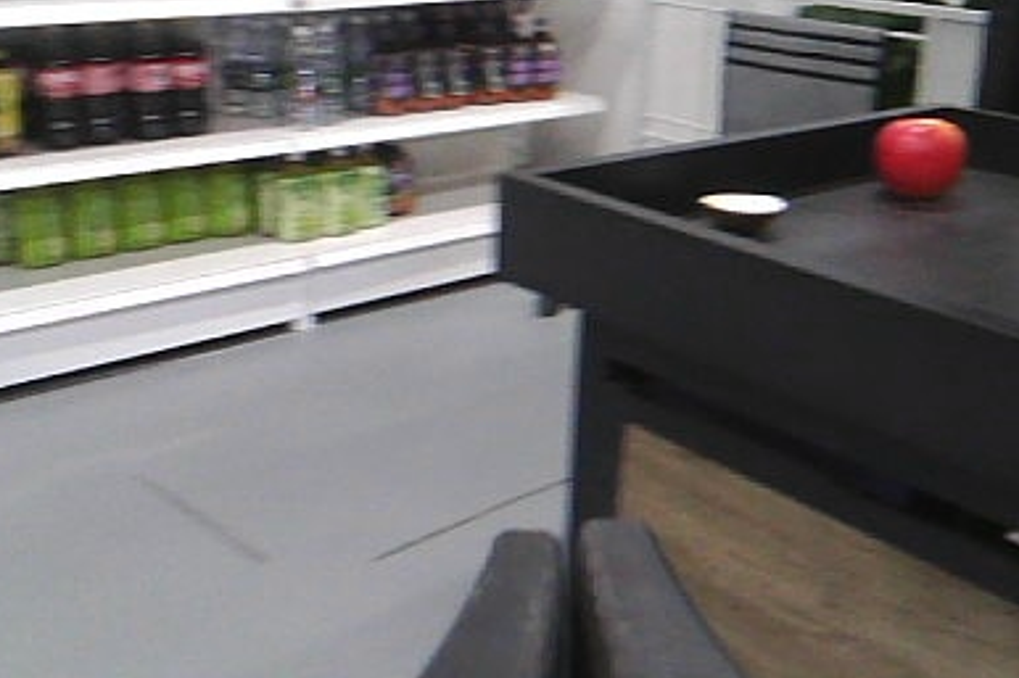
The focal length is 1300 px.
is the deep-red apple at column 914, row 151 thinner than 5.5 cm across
No

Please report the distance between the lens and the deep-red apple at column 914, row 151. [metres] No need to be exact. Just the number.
1.39

